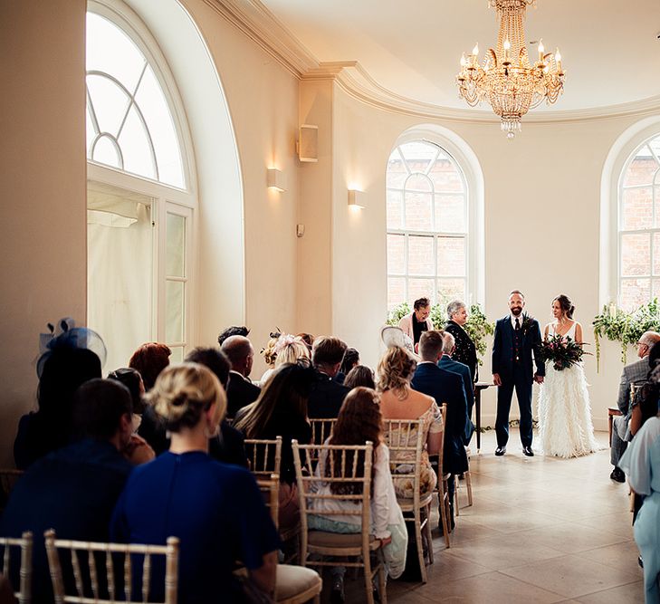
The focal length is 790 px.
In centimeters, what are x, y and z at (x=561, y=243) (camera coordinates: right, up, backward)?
(299, 76, -1023)

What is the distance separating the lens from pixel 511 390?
27.0 ft

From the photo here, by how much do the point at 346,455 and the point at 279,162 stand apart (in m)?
4.36

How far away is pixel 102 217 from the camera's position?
5.39m

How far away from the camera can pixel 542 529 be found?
17.6 feet

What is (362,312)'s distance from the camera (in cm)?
884

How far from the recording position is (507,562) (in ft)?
15.3

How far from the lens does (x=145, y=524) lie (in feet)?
7.09

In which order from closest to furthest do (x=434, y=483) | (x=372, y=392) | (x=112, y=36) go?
(x=372, y=392) → (x=434, y=483) → (x=112, y=36)

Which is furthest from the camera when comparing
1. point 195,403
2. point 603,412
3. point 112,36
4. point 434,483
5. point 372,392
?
point 603,412

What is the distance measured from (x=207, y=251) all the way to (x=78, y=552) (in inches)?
180

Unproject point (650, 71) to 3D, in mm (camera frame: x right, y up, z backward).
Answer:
(3416, 2461, -8461)

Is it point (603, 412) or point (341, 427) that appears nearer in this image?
point (341, 427)

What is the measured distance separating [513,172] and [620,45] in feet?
9.47

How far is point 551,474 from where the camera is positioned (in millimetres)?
7230

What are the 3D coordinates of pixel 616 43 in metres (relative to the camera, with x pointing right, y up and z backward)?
(2.70, 2.45, -7.50)

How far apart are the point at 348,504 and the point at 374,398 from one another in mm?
504

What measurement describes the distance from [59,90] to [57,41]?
0.25 m

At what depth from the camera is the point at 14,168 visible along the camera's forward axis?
3750 mm

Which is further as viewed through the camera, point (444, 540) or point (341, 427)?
point (444, 540)

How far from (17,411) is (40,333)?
0.39 meters

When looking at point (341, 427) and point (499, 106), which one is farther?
point (499, 106)

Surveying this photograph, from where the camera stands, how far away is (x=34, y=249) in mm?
3883
